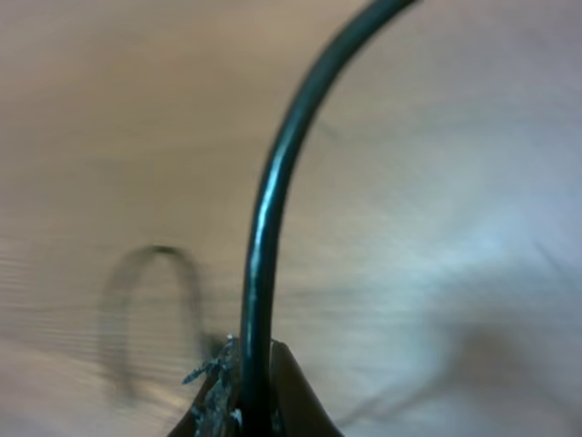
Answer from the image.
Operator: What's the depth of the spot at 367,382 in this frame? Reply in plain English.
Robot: The z-distance from the camera to the spot at 367,382 is 10.0 inches.
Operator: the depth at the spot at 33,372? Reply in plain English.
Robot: The camera is separated from the spot at 33,372 by 15.7 inches.
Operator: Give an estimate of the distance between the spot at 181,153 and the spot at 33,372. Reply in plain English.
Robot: The segment joining the spot at 181,153 and the spot at 33,372 has a length of 11.3 inches.
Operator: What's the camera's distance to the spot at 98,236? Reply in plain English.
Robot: The range from the camera to the spot at 98,236 is 15.1 inches.
